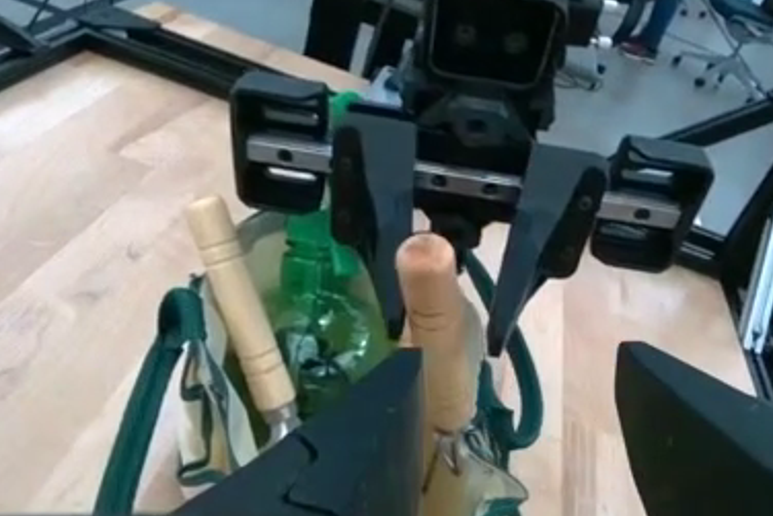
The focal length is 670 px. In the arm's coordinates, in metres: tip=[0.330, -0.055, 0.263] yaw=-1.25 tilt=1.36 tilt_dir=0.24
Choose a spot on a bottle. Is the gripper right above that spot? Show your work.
Bottle: pixel (327, 319)
Going straight down, the gripper lands: below the picture
Offset right in the picture ≈ -0.024 m
Offset up in the picture ≈ 0.163 m
Picture right, in the arm's axes = (cos(yaw), sin(yaw)) = (cos(-1.25), sin(-1.25)) = (0.315, -0.949)
Picture up, in the arm's axes = (-sin(yaw), cos(yaw)) = (0.949, 0.315)
Move = offset right × picture right + offset up × picture up = -0.024 × (0.315, -0.949) + 0.163 × (0.949, 0.315) = (0.147, 0.074) m
Goal = tip + move = (0.330, -0.055) + (0.147, 0.074) = (0.477, 0.019) m
Length of the move = √(0.147² + 0.074²) = 0.165 m
Lined up (within 0.02 m)? 0.165 ≥ 0.02, so no
